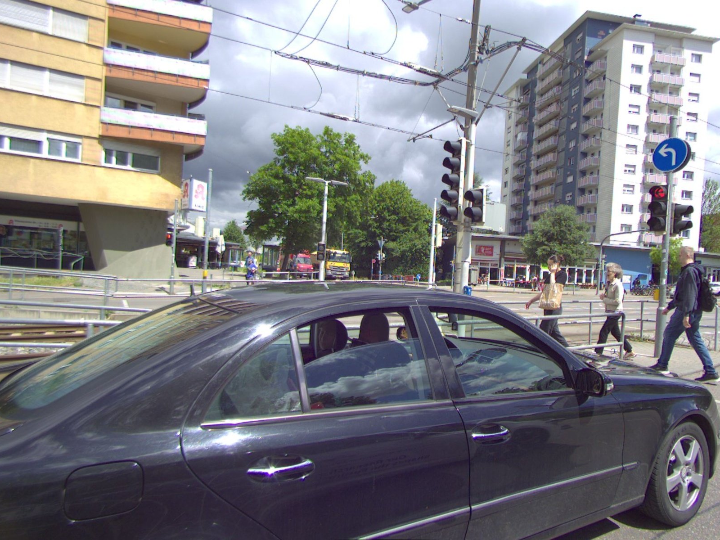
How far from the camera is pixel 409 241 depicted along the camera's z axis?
58.9 meters

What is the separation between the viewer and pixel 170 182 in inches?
942

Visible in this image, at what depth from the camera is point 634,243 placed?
56.9 metres

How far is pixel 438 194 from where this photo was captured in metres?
7.48

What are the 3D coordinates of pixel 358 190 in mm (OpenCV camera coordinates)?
(-25, -5544, 32137)

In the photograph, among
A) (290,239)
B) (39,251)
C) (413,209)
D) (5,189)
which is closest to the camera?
(5,189)

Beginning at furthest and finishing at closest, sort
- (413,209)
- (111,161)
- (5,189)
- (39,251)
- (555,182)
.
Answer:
(555,182) > (413,209) > (111,161) > (39,251) > (5,189)

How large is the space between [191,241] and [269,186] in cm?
2322

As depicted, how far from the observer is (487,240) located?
191ft

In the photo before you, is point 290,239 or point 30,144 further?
point 290,239

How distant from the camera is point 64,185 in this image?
72.6 feet

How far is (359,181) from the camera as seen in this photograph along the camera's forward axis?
31647 millimetres

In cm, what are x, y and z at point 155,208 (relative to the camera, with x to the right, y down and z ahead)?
(-1100, -322, 2478)

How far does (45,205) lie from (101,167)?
5.36 meters

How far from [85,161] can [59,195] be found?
79.4 inches

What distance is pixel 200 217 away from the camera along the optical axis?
14.4 meters

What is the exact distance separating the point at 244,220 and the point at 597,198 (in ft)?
180

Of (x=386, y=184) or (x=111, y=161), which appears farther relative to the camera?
(x=386, y=184)

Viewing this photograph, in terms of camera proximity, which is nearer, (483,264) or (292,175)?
(292,175)

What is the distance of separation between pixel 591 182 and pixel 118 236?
64.9 meters

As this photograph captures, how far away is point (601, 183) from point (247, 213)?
54.2m

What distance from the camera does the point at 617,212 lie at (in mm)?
61757

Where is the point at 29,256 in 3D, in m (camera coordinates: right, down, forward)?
(-17.67, -0.69, 25.00)
